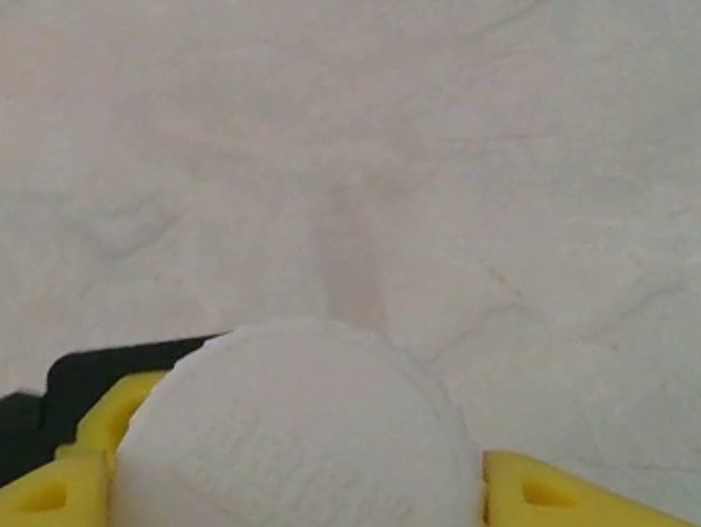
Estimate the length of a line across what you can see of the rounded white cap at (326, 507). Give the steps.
True size ≈ 3.7 cm
Opposite edges: (111, 507), (480, 507)
Size in pixels = 480 - 111 = 369 px
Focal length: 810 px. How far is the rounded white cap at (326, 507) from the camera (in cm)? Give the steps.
Distance from the camera = focal length · true size / size in pixels = 810 · 3.7 / 369 = 8.1 cm
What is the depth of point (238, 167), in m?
0.43
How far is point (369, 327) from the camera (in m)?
0.36
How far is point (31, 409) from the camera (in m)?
0.14
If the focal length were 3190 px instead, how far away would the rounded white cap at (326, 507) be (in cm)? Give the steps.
Distance from the camera = focal length · true size / size in pixels = 3190 · 3.7 / 369 = 32.0 cm
